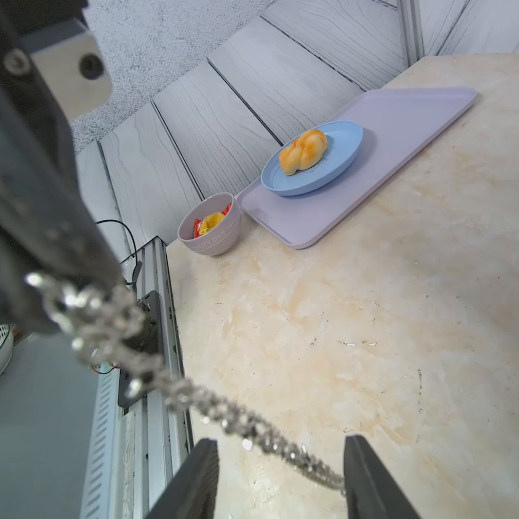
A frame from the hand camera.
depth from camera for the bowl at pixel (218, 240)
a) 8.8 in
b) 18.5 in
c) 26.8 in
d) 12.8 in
b) 18.5 in
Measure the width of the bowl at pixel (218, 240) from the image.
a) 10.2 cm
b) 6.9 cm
a) 10.2 cm
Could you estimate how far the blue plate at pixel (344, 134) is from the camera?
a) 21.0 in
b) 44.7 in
a) 21.0 in
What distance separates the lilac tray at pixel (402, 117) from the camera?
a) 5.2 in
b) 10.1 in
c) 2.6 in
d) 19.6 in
d) 19.6 in
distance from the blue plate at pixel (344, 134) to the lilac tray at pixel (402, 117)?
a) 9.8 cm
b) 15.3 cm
a) 9.8 cm
